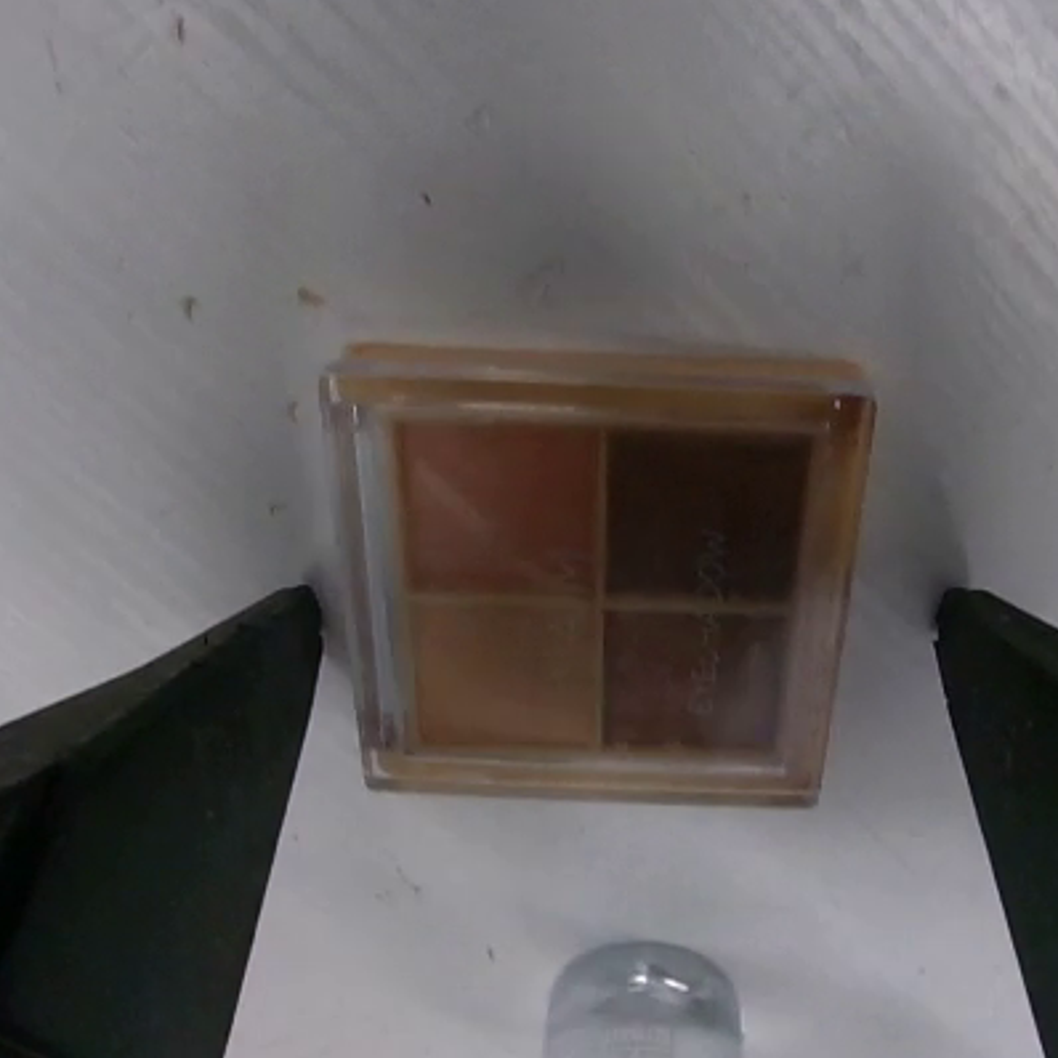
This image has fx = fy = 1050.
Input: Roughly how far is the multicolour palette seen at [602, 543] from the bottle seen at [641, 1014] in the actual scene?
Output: Close to 9.3 centimetres.
